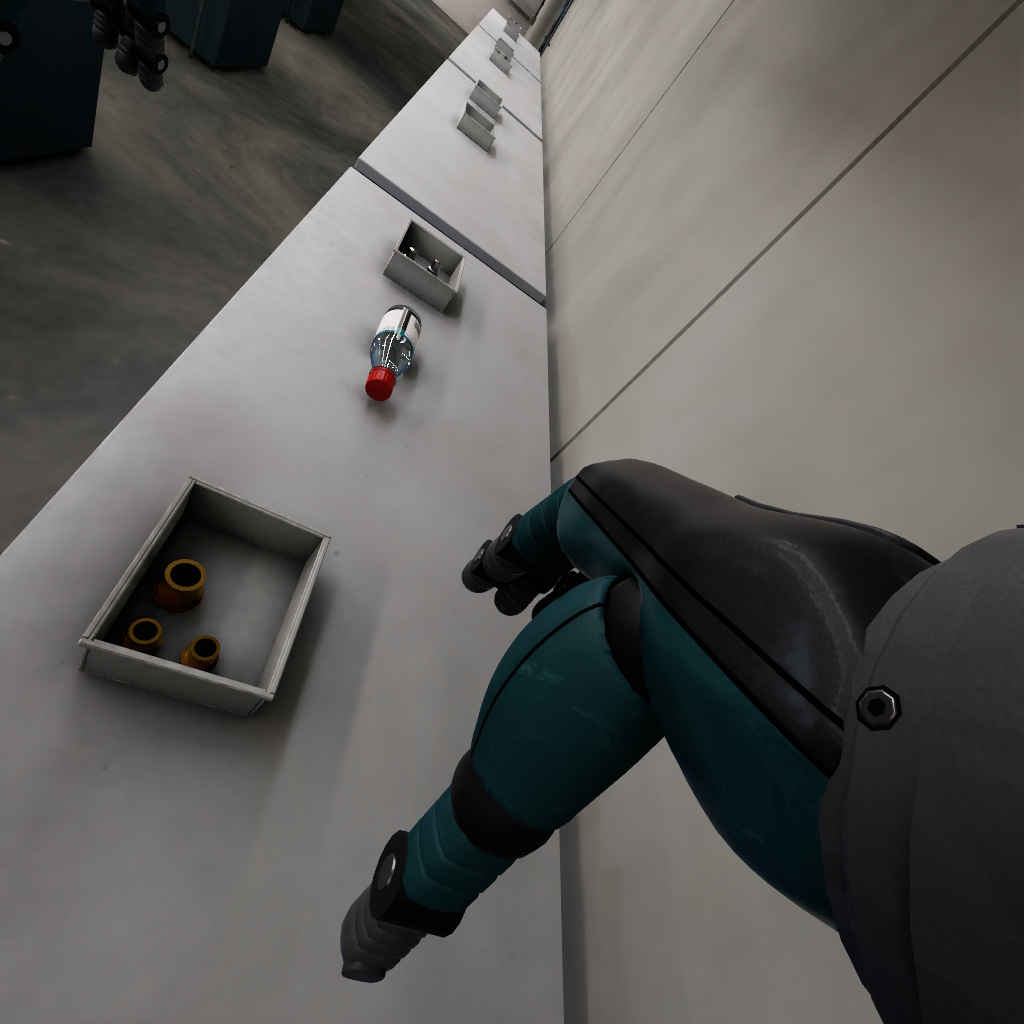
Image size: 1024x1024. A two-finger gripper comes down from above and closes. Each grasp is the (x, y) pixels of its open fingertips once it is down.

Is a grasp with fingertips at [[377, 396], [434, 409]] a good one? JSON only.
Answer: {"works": false, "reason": "finger_hits_object"}

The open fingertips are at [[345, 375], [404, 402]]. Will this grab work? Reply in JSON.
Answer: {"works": true}

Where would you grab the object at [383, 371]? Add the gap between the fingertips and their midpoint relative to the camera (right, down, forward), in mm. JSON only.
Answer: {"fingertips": [[355, 379], [393, 402]], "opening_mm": 55, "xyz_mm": [-177, -157, 703]}

